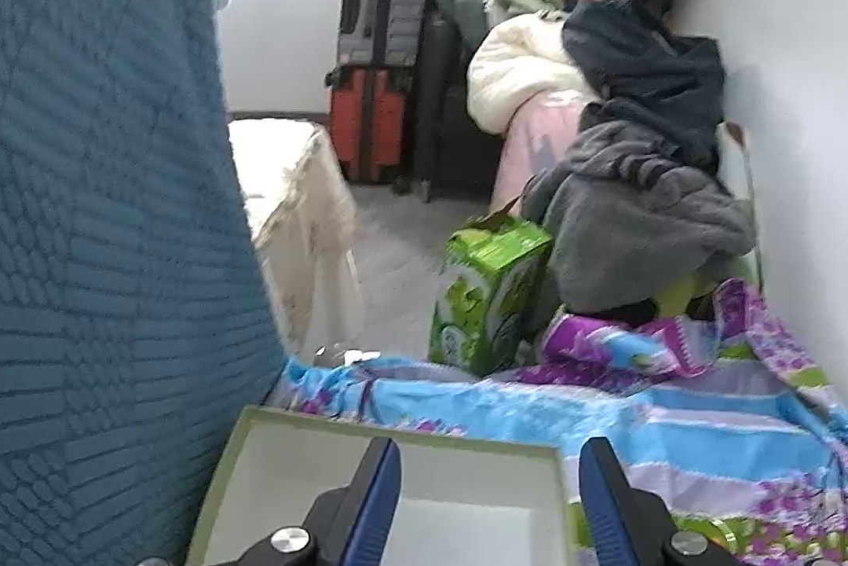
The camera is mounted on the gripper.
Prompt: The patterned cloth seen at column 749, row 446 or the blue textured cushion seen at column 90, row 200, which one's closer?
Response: The blue textured cushion is closer to the camera.

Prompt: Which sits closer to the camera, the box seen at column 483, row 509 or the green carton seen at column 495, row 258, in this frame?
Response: It looks like the box is nearer.

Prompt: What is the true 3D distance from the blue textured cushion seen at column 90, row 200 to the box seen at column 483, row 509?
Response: Best guess: 14.8 inches.

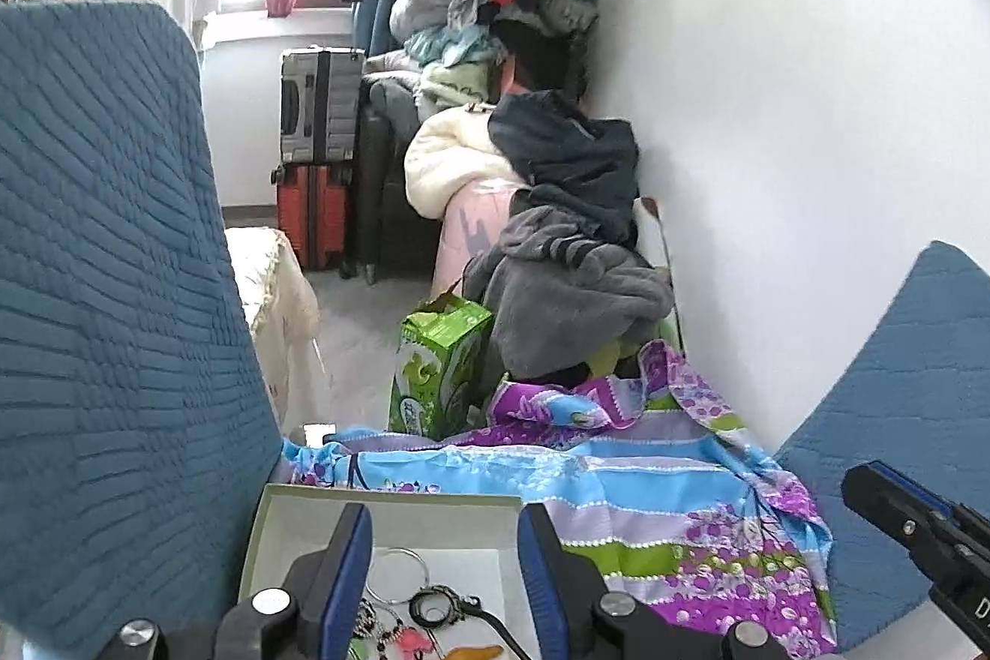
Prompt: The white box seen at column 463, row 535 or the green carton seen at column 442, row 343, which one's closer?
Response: The white box is closer to the camera.

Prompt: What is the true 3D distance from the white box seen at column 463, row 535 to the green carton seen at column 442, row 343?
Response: Best guess: 18.5 inches.

